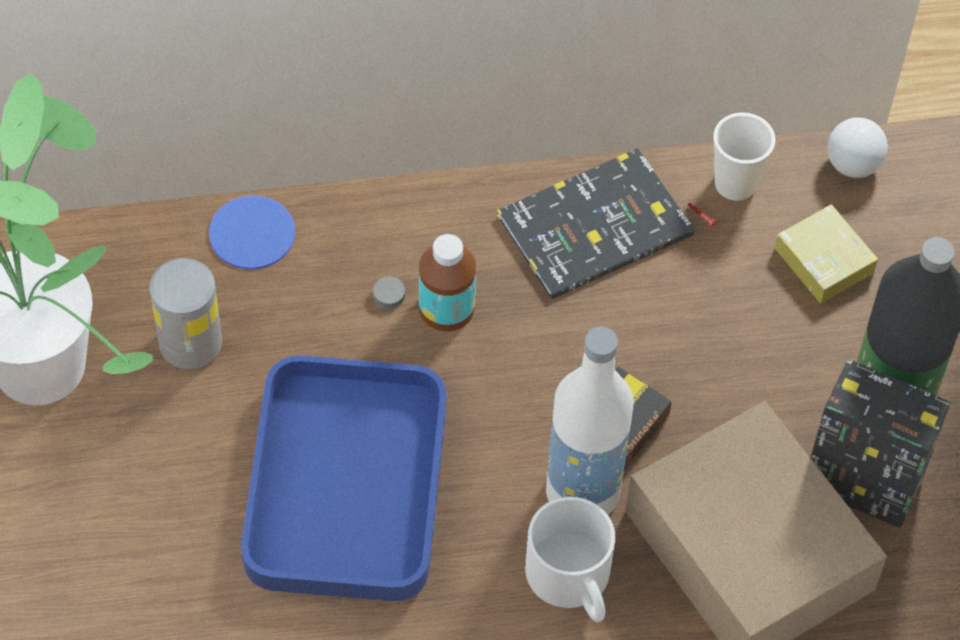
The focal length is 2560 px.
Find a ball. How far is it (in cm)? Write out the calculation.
Location: (857, 147)
Opposite edges: (837, 126), (878, 168)
Apparent span = sqrt((878 - 837)^2 + (168 - 126)^2) = 59 px
True span ≈ 6.4 cm
Distance = focal length * true span / apparent span = 2560 * 6.4 / 59 = 277.7 cm
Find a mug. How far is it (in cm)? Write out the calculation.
Location: (570, 554)
Opposite edges: (562, 606), (576, 497)
Apparent span = sqrt((576 - 562)^2 + (606 - 497)^2) = 110 px
True span ≈ 11.0 cm
Distance = focal length * true span / apparent span = 2560 * 11.0 / 110 = 256.0 cm
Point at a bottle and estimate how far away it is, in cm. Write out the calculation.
Location: (591, 427)
Opposite edges: (553, 413), (630, 424)
Apparent span = sqrt((630 - 553)^2 + (424 - 413)^2) = 78 px
True span ≈ 7.4 cm
Distance = focal length * true span / apparent span = 2560 * 7.4 / 78 = 242.9 cm
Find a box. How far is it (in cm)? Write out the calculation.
Location: (877, 441)
Opposite edges: (820, 421), (927, 466)
Apparent span = sqrt((927 - 820)^2 + (466 - 421)^2) = 116 px
True span ≈ 11.2 cm
Distance = focal length * true span / apparent span = 2560 * 11.2 / 116 = 247.2 cm
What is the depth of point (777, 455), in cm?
256.1
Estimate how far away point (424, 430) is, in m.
2.654
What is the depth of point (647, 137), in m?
3.425
